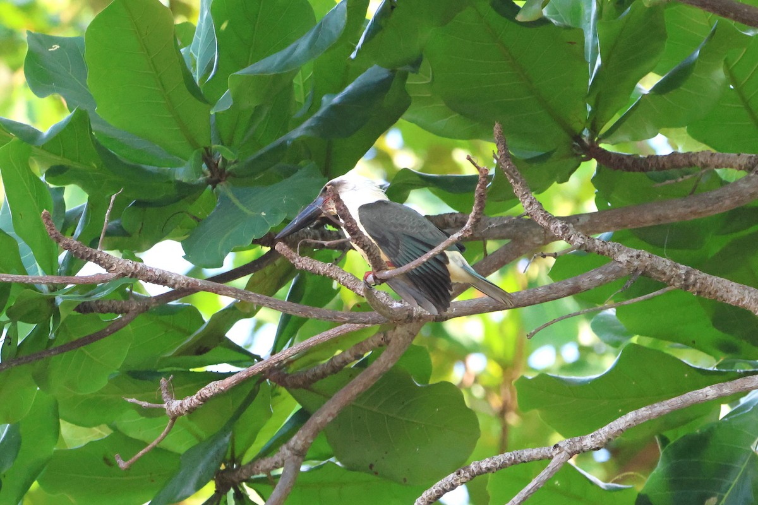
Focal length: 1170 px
How far is the bird near (399, 242) from where the picture was taken (m)?
Answer: 1.163
Say the depth of the brown branch near (197, 283). [m]
Answer: 1.011
How much is the distance from the green leaf near (618, 394) to the brown branch near (197, 283) (m)?
Answer: 0.490
Determine the distance from the bird near (399, 242) to the shaded leaf near (398, 427). [m]
Answer: 0.234
Report the depth value at the green leaf near (618, 394). [m]
Answer: 1.246
What's the distance to the shaded leaf near (398, 427) from the camera position (m)?
Answer: 1.282
Tell me the distance from the camera to the spot at pixel (151, 67). [m]
Answer: 1.116
